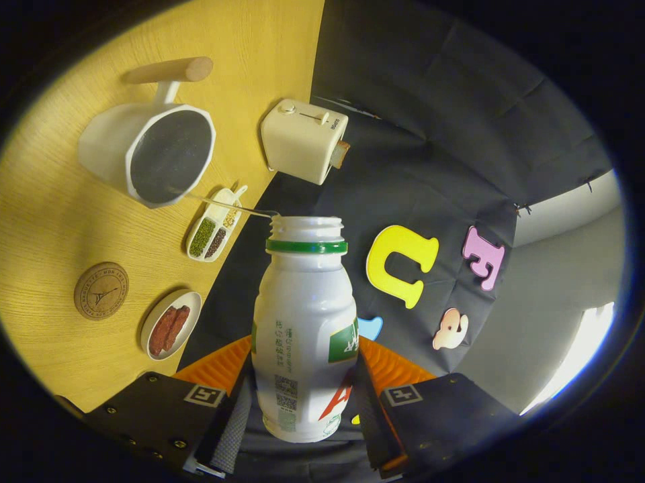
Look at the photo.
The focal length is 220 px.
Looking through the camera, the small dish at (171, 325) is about 33.5 cm away.
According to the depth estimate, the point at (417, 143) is 81.5 cm from the camera.
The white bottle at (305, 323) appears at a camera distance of 8.7 cm.
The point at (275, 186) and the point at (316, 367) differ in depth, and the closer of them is the point at (316, 367).
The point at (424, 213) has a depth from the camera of 77.1 cm.
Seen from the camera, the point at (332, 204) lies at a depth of 73.2 cm.
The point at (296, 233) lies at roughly 9.5 cm from the camera.
